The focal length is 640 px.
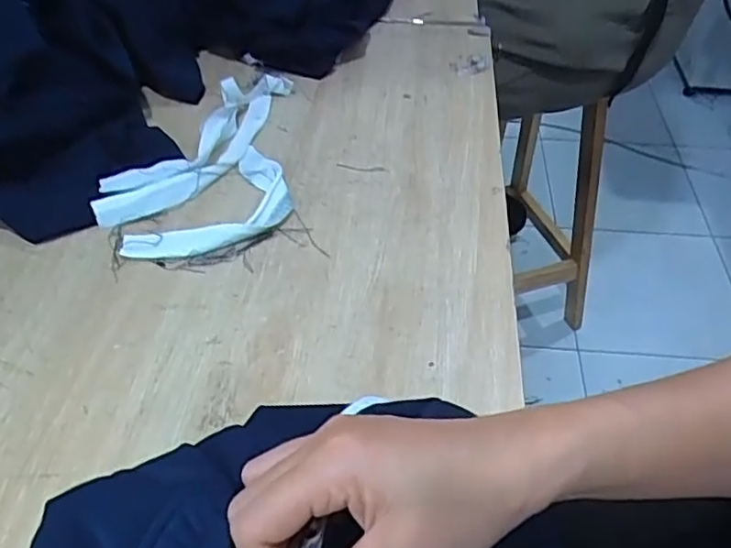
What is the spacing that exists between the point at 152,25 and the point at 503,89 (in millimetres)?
473

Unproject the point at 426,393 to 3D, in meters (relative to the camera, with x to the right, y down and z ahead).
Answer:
(0.040, 0.078, 0.416)

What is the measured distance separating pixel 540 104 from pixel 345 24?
358 mm

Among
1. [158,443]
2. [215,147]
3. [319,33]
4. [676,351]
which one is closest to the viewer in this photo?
[158,443]

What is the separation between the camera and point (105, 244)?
49.6cm

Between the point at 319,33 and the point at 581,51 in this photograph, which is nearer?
the point at 319,33

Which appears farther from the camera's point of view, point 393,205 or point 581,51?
point 581,51

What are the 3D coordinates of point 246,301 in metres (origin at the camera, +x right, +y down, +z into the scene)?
(-0.086, 0.020, 0.457)

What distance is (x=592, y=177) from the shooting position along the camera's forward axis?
1.112 m

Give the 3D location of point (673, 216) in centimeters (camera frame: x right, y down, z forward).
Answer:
(79.7, -14.8, 164.3)

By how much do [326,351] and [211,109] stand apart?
312mm

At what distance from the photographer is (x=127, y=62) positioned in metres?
0.571

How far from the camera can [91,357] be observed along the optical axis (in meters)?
0.424

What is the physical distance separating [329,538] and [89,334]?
0.843 ft

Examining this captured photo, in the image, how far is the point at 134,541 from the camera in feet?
0.941

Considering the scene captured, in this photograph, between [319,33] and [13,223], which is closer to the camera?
[13,223]

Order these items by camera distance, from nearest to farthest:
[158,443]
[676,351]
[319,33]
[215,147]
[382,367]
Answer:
[158,443]
[382,367]
[215,147]
[319,33]
[676,351]

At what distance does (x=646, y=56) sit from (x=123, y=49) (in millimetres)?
694

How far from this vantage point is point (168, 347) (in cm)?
42.9

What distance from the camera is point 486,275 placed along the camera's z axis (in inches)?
18.94

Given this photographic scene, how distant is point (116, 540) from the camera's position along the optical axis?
0.946 ft

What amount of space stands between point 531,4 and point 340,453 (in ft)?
2.274

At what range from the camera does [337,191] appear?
54.2 cm
